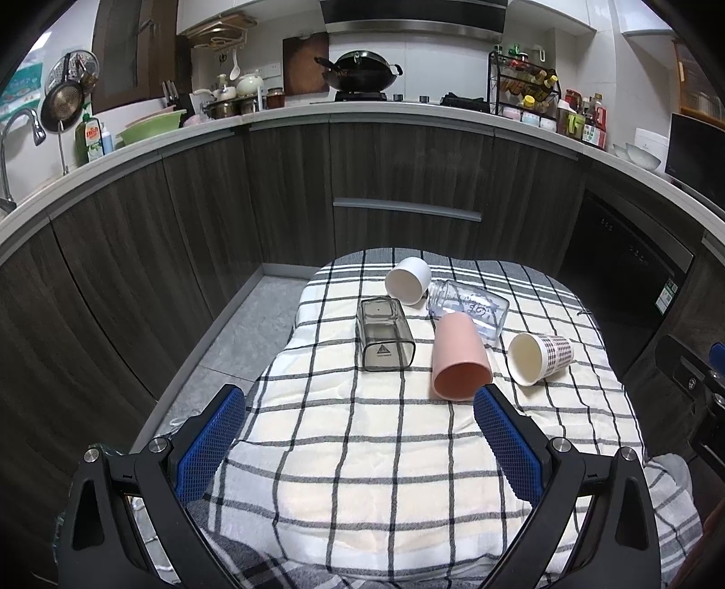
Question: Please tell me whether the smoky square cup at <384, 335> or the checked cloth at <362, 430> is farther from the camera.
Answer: smoky square cup

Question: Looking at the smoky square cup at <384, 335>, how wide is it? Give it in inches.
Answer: 3

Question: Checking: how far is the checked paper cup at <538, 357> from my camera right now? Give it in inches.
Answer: 12

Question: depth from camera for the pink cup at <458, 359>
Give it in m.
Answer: 0.29

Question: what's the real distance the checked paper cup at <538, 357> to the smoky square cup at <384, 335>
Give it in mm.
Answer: 218

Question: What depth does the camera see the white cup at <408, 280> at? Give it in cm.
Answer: 44

